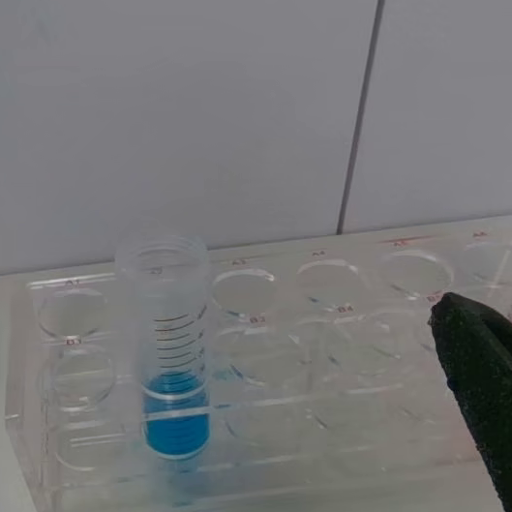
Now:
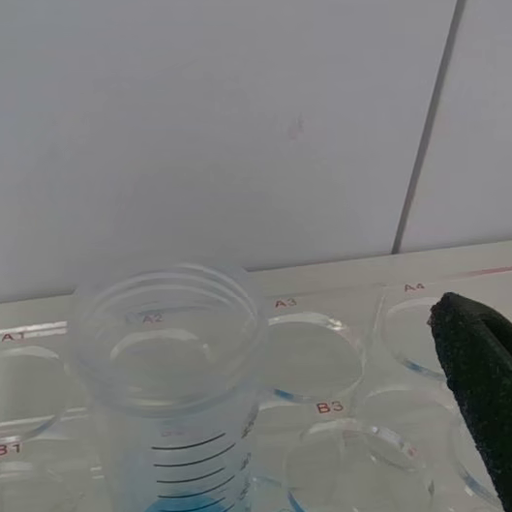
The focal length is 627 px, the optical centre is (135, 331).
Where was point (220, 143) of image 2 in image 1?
[206, 155]
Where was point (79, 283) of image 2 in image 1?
[105, 254]
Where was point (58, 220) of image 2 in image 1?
[91, 209]
